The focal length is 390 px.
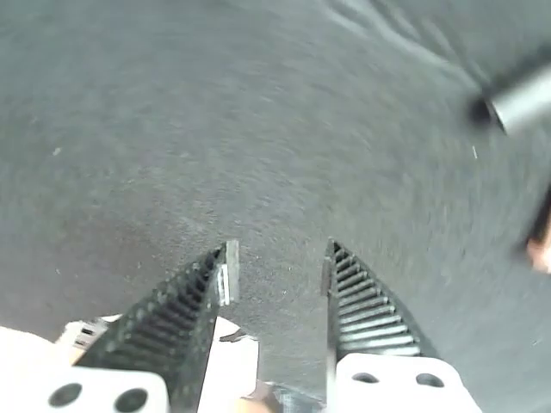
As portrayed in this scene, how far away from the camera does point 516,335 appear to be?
0.241 meters

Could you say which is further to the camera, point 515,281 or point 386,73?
point 515,281

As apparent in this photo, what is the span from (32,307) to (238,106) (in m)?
0.201

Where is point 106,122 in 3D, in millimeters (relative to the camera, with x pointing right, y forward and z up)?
(-70, 169, 34)

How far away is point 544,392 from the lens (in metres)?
0.284

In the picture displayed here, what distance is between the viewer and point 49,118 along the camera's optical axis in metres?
0.170

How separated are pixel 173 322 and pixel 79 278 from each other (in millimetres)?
169

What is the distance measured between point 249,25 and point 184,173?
0.073 metres

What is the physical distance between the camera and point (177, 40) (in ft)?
0.479

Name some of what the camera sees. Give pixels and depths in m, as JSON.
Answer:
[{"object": "sleeve", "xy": [521, 103], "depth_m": 0.146}]

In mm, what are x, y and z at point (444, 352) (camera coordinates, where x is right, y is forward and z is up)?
(115, 256, -98)

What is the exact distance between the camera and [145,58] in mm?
151

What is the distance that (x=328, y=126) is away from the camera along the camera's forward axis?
163 millimetres

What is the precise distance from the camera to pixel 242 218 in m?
0.197

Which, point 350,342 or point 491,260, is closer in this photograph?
point 350,342

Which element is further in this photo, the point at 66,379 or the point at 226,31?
the point at 226,31

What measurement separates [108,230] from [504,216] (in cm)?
19.8

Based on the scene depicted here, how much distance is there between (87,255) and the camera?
0.727 ft
